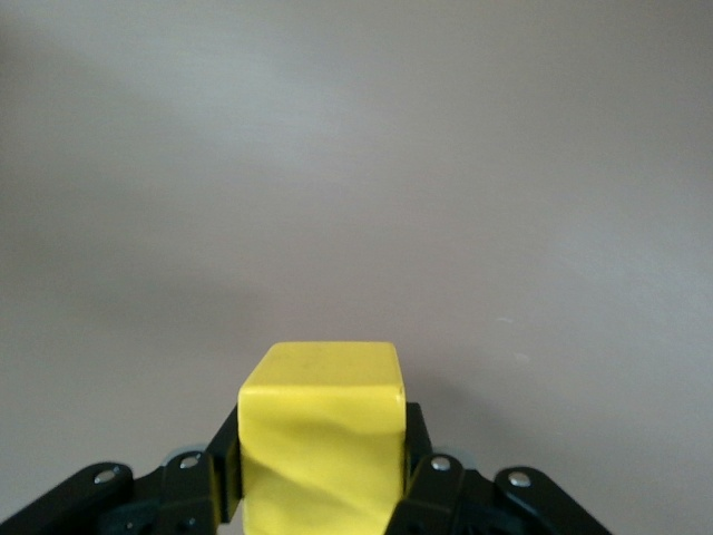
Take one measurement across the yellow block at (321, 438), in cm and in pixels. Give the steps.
Actual span: about 5.0 cm
Opposite edges: (240, 438), (403, 438)
Span in pixels = 403 - 240 = 163 px
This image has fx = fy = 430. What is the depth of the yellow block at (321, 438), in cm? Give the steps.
Distance = focal length * actual span / span in pixels = 430 * 5.0 / 163 = 13.2 cm
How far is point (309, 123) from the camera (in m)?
0.30
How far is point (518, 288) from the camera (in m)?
0.30
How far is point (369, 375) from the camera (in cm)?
14.1
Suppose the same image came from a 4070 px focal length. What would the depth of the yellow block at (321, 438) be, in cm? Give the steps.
Distance = focal length * actual span / span in pixels = 4070 * 5.0 / 163 = 124.8 cm
